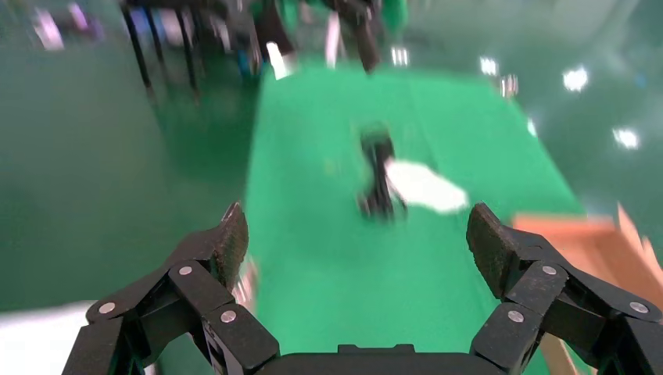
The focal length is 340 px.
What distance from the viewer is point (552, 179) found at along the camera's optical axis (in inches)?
23.66

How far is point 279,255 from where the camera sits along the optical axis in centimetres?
44.4

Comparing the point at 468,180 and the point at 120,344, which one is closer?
the point at 120,344

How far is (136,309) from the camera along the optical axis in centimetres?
8.6

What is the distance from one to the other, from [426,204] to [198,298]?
1.564 feet

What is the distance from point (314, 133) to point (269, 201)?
0.164 metres

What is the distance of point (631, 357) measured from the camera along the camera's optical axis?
0.077m

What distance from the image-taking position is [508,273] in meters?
0.114

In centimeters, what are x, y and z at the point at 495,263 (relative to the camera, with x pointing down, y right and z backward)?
(2.6, 5.8, -12.1)

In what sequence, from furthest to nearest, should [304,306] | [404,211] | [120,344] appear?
[404,211]
[304,306]
[120,344]

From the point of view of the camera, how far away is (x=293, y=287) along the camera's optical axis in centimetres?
42.1

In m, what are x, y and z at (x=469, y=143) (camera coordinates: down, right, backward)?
(-0.089, 0.252, -0.631)

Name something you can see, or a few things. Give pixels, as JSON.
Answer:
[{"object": "power cord", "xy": [378, 176]}]

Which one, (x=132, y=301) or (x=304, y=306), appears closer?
(x=132, y=301)

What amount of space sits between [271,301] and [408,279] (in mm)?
178

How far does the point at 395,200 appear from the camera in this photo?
0.525m

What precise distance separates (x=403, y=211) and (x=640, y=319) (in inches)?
17.14

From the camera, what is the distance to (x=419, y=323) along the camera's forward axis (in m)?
0.414
